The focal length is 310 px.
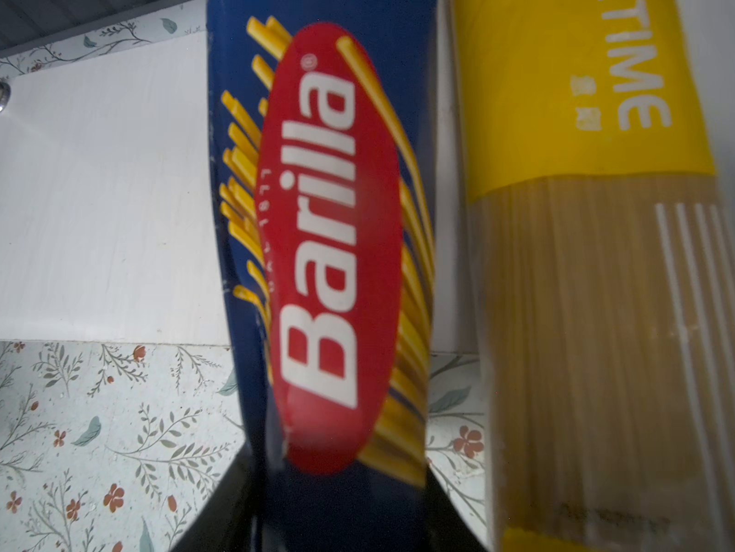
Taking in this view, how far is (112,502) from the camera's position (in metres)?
0.200

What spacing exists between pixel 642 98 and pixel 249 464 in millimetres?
168

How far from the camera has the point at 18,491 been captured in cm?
21.0

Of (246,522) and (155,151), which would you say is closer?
(246,522)

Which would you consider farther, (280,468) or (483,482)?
(483,482)

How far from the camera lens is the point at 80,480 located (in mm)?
206

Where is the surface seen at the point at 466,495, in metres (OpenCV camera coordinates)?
(0.053, 0.114, 0.181)

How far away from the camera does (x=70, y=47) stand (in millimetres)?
313

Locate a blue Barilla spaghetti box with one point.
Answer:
(325, 239)

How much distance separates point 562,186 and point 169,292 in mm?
186

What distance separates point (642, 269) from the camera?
0.361 ft

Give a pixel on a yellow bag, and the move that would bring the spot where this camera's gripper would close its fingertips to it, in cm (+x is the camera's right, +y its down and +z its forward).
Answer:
(598,286), offset (8.7, -4.5, 1.6)

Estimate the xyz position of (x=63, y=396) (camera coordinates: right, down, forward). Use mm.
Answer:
(-245, 91, 222)

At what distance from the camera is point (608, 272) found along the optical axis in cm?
11.1

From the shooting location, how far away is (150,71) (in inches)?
7.73

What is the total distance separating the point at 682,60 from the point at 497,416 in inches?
5.49

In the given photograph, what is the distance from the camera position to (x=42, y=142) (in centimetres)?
19.8

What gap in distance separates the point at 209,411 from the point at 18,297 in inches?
5.48

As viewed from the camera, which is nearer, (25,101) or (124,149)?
(124,149)
